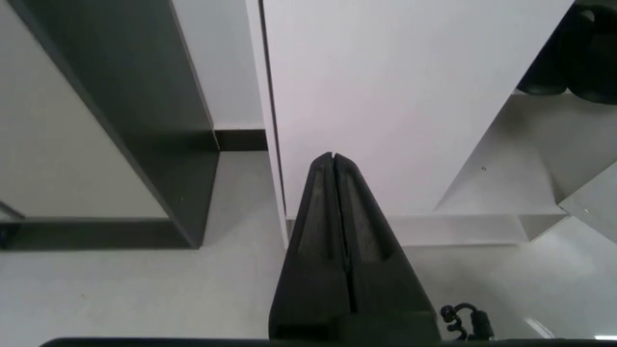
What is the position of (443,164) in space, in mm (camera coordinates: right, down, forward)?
(168, -16, 392)

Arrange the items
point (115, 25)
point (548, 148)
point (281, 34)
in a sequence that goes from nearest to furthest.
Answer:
point (281, 34), point (115, 25), point (548, 148)

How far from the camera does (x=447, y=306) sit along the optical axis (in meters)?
0.54

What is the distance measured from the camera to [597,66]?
371mm

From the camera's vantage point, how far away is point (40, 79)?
279 mm

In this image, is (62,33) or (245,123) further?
(245,123)

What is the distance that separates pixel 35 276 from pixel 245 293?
0.39m

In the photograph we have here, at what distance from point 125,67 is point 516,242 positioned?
2.223 feet

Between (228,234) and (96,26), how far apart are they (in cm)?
40.9

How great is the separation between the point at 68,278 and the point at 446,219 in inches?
27.80

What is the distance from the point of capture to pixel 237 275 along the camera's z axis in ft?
1.88

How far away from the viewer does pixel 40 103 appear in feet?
0.99

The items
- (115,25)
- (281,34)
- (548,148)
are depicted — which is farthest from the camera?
(548,148)

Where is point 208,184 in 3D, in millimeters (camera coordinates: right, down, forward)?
(-205, 15, 653)

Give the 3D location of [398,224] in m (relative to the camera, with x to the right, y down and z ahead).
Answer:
(0.171, 0.088, 0.598)

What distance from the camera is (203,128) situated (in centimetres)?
62.1

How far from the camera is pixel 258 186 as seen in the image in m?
0.68

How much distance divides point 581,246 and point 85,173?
0.84 metres

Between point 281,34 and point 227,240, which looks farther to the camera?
point 227,240

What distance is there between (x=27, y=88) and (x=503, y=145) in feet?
2.20

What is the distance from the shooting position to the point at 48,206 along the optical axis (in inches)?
18.05

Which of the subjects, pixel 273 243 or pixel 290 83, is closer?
pixel 290 83

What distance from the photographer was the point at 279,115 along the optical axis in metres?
0.32
